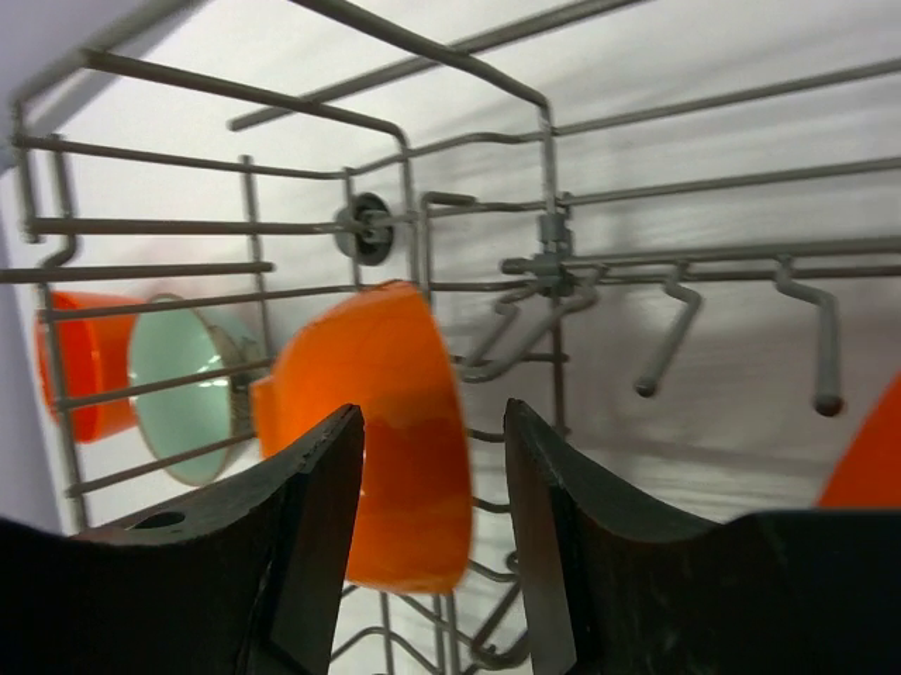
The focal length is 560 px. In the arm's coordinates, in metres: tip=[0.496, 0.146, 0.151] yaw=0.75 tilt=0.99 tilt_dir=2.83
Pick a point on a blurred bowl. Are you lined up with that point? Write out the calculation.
Blurred bowl: pixel (379, 436)
Where the gripper would land if it went straight down: (573, 379)
Error right in the picture ≈ -0.022 m
Error up in the picture ≈ -0.009 m
Picture right, in the arm's axes = (cos(yaw), sin(yaw)) = (cos(0.75), sin(0.75)) = (0.732, 0.682)
Picture up, in the arm's axes = (-sin(yaw), cos(yaw)) = (-0.682, 0.732)
Move = error right * picture right + error up * picture up = -0.022 * (0.732, 0.682) + (-0.009) * (-0.682, 0.732) = (-0.010, -0.022) m
Target = tip + move = (0.496, 0.146) + (-0.010, -0.022) = (0.486, 0.124) m
Distance to move = sqrt((-0.010)^2 + (-0.022)^2) = 0.024 m
Lined up (within 0.02 m)? 0.024 >= 0.02, so no
